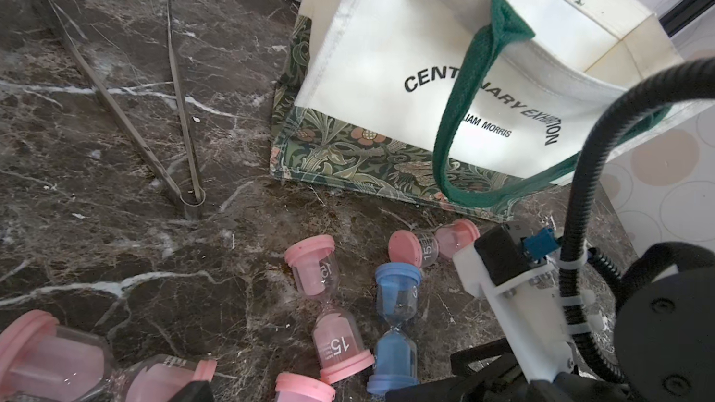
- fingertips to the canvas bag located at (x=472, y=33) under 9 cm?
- no
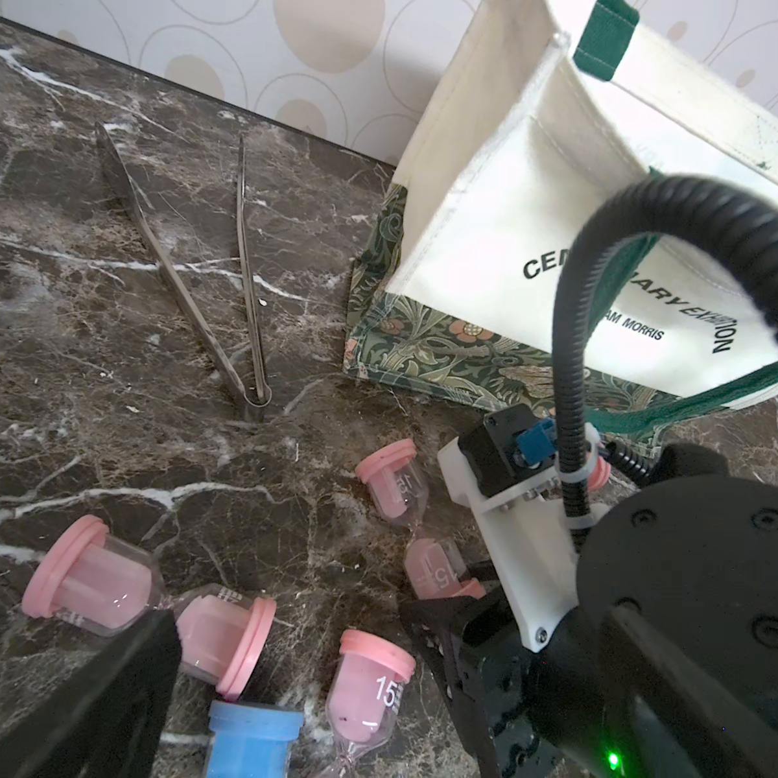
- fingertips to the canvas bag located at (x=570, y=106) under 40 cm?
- yes
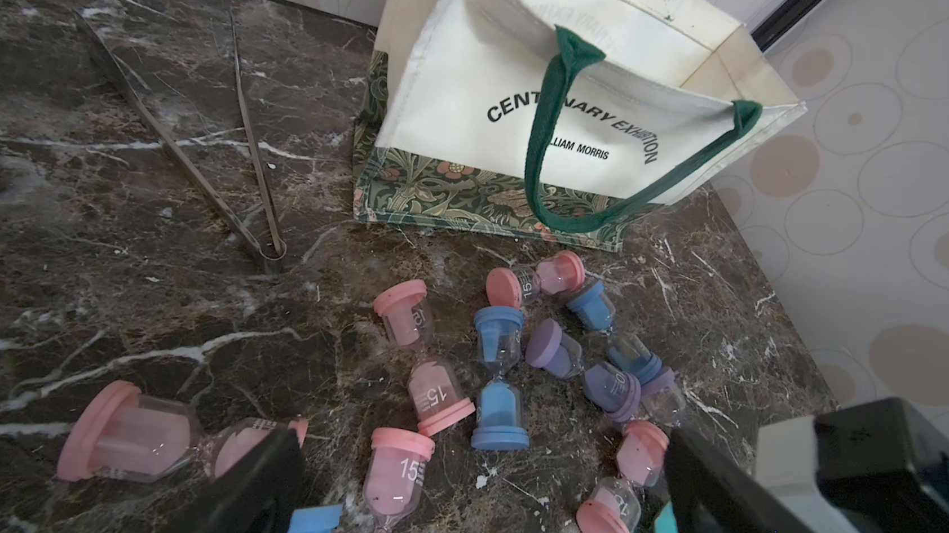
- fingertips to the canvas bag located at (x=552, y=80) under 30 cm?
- yes
